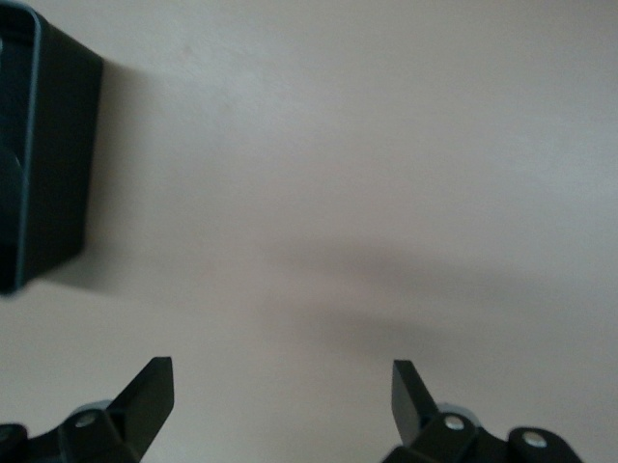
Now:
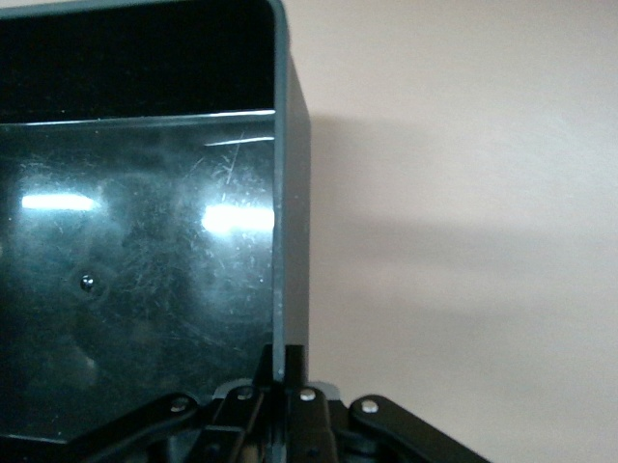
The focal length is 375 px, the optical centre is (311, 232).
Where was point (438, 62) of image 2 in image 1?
out of view
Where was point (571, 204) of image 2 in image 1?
out of view
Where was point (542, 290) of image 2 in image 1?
out of view
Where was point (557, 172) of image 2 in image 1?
out of view
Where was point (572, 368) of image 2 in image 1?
out of view
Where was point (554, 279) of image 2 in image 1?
out of view
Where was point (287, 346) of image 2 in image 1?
on the gripper
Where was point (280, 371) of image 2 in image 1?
on the gripper
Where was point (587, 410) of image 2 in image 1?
out of view
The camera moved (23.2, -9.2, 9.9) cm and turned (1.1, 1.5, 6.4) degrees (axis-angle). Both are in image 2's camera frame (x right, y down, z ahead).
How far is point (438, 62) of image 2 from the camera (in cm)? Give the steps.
Same point in image 1: out of view, so can't triangulate
Estimated depth ≈ 27.8 cm
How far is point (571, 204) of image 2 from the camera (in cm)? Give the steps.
Same point in image 1: out of view, so can't triangulate
Estimated depth ≈ 29.7 cm
